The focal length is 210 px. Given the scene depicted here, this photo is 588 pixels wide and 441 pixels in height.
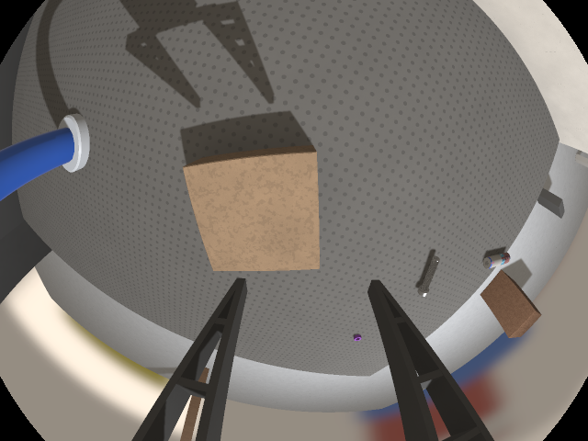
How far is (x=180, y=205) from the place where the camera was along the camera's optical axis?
222 millimetres

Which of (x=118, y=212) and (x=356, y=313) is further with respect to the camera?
(x=356, y=313)

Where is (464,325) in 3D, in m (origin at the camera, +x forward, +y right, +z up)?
(1.618, 1.999, -1.234)

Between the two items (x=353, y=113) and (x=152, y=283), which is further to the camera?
(x=152, y=283)

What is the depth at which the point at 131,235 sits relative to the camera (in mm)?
246

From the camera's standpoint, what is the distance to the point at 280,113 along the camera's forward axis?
0.578 ft

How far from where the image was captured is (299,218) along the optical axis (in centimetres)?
17.7

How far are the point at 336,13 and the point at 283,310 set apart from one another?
1.268 feet

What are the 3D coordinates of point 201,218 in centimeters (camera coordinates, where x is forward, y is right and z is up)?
(17.9, -8.6, 0.2)

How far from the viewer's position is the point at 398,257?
0.25m

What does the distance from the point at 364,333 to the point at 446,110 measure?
0.37m

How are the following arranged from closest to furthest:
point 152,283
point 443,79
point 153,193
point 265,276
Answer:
1. point 443,79
2. point 153,193
3. point 265,276
4. point 152,283

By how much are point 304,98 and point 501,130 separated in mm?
269

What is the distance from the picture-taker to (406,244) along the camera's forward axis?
24.0 centimetres

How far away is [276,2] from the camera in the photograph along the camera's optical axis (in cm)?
11.9

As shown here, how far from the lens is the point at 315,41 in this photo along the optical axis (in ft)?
0.46

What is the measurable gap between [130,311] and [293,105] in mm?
2533
